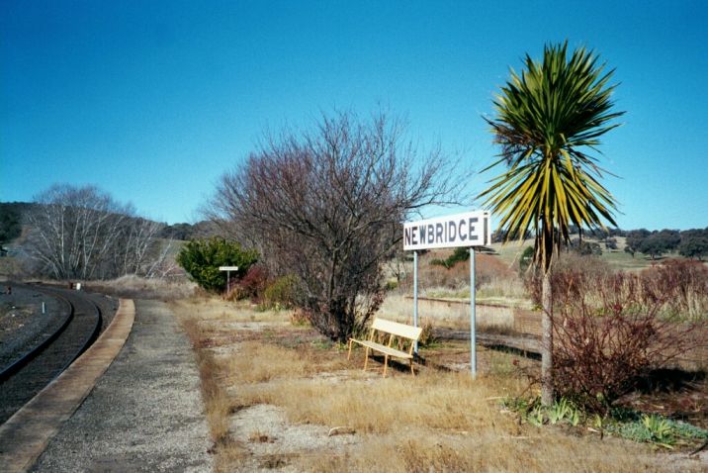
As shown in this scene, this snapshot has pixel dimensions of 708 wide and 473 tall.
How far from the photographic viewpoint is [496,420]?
6547 mm

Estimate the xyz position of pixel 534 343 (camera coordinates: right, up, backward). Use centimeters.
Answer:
(428, -254, -1348)

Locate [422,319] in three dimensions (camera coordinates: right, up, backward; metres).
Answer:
(2.10, -2.52, -17.39)

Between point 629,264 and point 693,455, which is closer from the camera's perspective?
point 693,455

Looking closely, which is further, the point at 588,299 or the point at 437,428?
the point at 588,299

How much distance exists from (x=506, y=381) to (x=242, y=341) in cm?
762

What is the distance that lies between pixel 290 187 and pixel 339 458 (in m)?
7.41

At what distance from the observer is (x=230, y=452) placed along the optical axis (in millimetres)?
5605

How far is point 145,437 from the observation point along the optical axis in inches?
249

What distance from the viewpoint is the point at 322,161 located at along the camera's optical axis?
41.8ft

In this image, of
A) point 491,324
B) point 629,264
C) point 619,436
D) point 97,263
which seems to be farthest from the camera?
point 97,263

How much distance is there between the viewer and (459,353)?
12211 millimetres

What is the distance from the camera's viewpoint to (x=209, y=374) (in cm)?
982

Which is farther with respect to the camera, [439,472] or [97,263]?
[97,263]

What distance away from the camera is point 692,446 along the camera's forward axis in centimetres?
568

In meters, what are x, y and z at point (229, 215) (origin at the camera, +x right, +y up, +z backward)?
(-8.40, 1.44, -38.50)

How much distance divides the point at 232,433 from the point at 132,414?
5.79 ft

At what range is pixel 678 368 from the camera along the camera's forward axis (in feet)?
31.2

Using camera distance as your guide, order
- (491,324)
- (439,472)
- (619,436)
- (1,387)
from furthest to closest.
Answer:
(491,324), (1,387), (619,436), (439,472)

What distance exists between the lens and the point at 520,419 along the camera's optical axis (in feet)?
21.6

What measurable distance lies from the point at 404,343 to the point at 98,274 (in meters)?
61.7

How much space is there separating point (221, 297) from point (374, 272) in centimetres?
1942

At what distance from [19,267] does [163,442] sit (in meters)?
76.6
